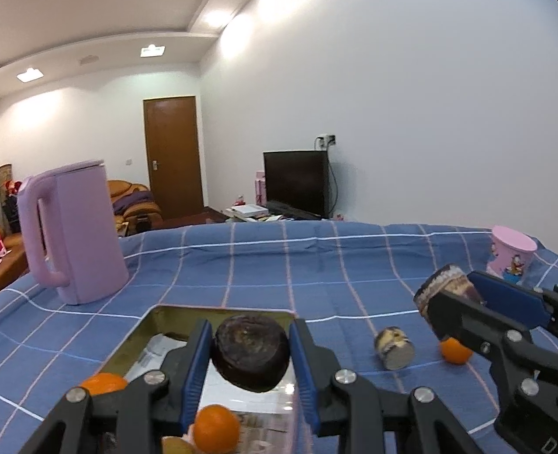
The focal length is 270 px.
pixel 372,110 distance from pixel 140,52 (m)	3.55
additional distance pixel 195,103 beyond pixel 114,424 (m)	3.98
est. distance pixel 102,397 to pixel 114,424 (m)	0.01
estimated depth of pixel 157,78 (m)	3.58
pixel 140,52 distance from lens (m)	2.95
